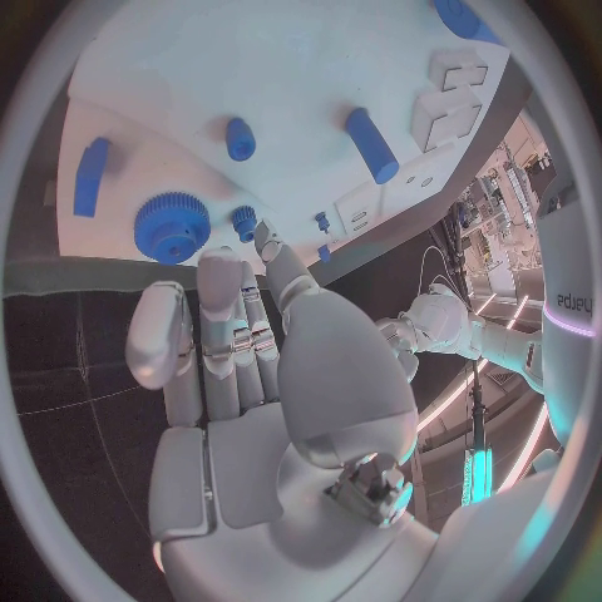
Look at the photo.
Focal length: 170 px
The distance between the camera and pixel (x=378, y=289) comes out to 76.2cm.
The distance between the camera and pixel (x=200, y=231) comes out to 11.9cm.
The distance between the camera and pixel (x=420, y=448) comes out to 219.9cm.
The distance between the camera and pixel (x=172, y=158) comes out to 6.9cm.
The distance between the camera and pixel (x=238, y=142) comes out to 5.8cm.
The distance between the camera and pixel (x=226, y=131) comes out to 6.3cm.
The z-distance from the camera to pixel (x=309, y=126) is 7.8cm.
The 3D distance between pixel (x=200, y=231) and pixel (x=420, y=448) comes to 394.1cm.
